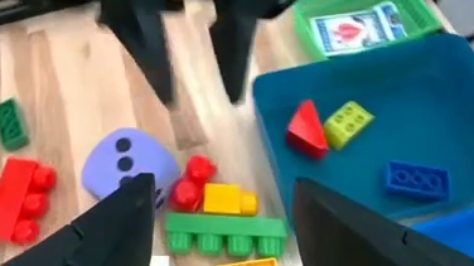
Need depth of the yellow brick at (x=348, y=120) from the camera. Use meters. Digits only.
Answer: 0.479
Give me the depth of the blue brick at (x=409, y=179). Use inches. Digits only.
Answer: 17.4
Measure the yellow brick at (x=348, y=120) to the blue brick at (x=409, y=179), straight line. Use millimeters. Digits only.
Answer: 90
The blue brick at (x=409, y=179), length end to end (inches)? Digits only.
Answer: 2.6
